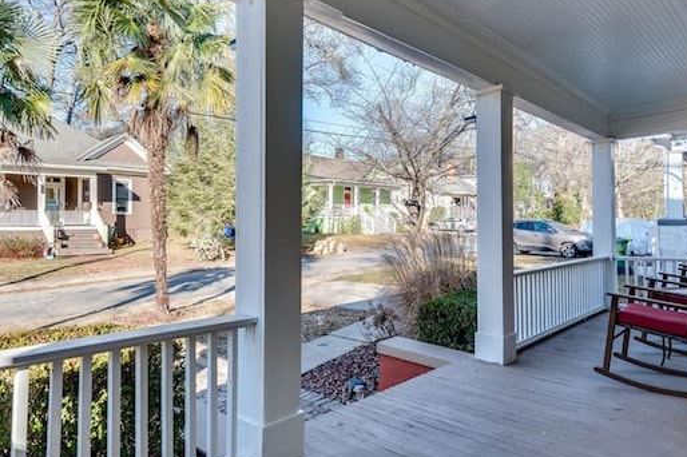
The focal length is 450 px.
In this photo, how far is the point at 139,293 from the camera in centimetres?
496

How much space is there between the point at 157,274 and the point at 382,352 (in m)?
2.45

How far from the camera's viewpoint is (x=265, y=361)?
2.08 meters

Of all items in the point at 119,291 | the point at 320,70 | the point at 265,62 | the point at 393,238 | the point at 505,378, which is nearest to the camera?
the point at 265,62

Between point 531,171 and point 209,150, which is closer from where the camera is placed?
point 209,150

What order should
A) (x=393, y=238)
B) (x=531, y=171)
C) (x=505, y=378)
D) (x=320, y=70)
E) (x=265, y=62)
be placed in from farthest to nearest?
(x=531, y=171), (x=320, y=70), (x=393, y=238), (x=505, y=378), (x=265, y=62)

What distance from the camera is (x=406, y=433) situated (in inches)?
99.0

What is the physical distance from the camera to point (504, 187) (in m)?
3.64

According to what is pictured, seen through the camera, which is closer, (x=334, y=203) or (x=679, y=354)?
(x=679, y=354)

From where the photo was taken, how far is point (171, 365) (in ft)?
6.36

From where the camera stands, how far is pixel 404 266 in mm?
5347

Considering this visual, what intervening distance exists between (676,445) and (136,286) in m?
4.74

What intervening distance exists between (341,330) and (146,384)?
4856 millimetres

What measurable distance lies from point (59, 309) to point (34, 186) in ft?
3.97

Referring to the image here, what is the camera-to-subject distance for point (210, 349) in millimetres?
2107

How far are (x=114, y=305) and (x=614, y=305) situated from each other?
14.8 ft

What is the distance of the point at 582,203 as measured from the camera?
14715 mm

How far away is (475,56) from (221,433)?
3.03 metres

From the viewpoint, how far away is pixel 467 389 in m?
3.16

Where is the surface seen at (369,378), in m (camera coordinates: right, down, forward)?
(0.28, 1.59, 4.87)

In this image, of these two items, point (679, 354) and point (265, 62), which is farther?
point (679, 354)

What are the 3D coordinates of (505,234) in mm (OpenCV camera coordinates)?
(1320, 48, 3658)

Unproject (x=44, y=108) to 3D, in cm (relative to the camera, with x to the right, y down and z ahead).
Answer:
(-232, -93, 355)
